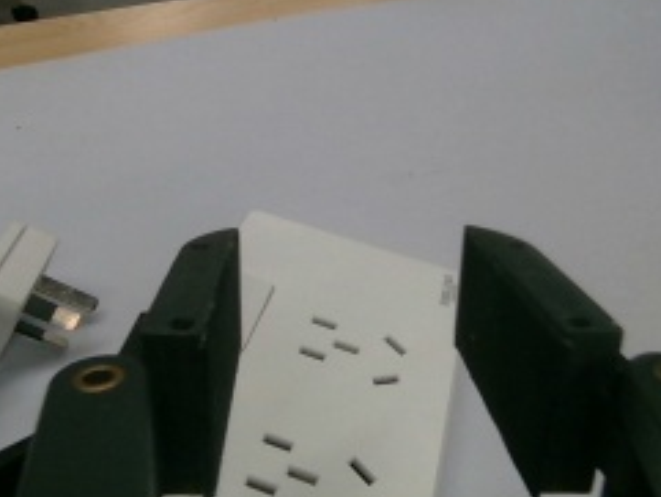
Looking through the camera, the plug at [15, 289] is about 17 cm away.
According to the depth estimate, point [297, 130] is 31 cm from the camera.
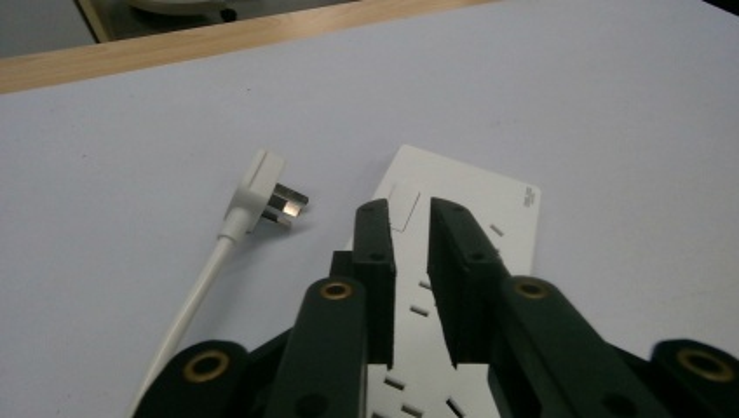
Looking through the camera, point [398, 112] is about 28 cm away.
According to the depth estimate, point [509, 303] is 7 cm from the camera.
